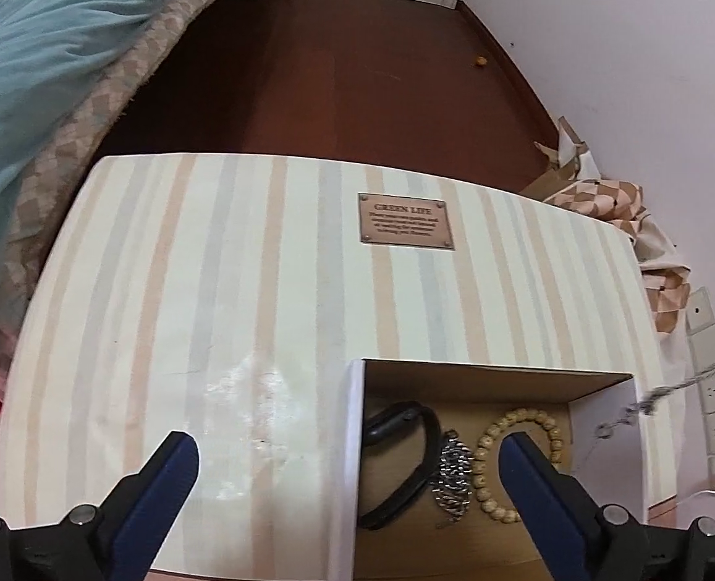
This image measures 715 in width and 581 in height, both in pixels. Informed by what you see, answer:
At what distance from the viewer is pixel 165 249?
255 millimetres

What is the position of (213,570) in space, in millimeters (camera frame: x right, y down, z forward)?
(-83, 160, 163)

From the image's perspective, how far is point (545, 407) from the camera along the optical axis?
23.6 centimetres

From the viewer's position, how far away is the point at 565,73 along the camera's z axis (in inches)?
39.35

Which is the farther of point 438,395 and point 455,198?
point 455,198

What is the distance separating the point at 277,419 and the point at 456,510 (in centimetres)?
12.6

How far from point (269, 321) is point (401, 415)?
106mm

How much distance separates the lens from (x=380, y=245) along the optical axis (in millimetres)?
283

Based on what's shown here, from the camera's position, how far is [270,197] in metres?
0.289

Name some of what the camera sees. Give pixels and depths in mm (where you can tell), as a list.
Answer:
- black band [400, 475]
- open box [617, 468]: 178 mm
- silver chain [452, 478]
- bead bracelet [481, 468]

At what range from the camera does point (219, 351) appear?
0.745 feet

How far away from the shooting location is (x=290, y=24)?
1345mm

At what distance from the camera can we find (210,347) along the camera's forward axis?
0.747 feet

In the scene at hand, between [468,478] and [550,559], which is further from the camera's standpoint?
[468,478]

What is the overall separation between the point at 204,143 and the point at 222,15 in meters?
1.027

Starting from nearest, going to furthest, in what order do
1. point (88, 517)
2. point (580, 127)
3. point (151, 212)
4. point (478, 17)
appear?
point (88, 517) → point (151, 212) → point (580, 127) → point (478, 17)

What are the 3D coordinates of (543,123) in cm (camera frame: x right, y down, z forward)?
(67.5, -62.3, 117.2)

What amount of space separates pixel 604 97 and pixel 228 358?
1.193 m
